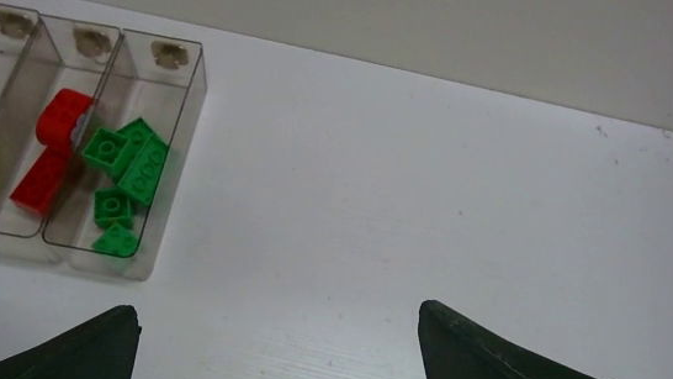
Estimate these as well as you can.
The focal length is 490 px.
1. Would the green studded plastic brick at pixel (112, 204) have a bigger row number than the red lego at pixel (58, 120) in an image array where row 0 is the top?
Yes
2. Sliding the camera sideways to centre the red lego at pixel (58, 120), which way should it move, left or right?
Left
